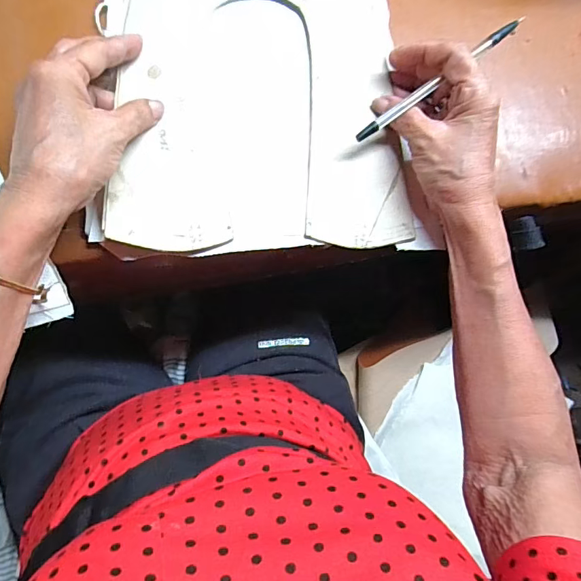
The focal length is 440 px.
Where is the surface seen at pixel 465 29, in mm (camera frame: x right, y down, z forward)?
(147, -221, 383)

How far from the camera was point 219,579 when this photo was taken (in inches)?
7.56

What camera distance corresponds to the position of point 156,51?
1.031ft

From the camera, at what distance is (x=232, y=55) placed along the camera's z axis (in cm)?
33.5

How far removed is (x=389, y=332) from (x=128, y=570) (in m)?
0.51

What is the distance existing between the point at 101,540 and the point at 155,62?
30.5cm

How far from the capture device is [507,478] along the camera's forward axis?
0.988 ft

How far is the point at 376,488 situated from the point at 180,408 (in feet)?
0.53

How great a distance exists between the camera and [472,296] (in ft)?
1.07

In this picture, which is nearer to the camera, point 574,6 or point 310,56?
point 310,56

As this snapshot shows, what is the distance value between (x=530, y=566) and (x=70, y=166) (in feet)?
1.08

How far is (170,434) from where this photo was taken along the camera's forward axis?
31.5 cm

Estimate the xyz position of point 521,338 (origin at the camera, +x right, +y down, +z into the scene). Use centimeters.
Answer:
(16.1, 3.4, 30.9)

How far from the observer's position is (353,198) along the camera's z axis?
34.4cm

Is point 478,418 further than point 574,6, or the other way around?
point 574,6

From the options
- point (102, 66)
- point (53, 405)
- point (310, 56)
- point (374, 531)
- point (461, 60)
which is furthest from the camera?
point (53, 405)

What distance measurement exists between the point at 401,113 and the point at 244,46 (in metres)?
0.13

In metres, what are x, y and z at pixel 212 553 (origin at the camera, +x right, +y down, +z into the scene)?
(-0.037, 0.125, 0.203)

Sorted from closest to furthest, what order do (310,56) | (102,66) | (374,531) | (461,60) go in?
(374,531) < (102,66) < (461,60) < (310,56)

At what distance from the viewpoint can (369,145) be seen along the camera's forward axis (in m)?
0.35

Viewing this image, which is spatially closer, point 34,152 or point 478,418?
point 34,152

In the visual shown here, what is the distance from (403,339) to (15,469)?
507 mm

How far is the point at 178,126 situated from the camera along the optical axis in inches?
12.41
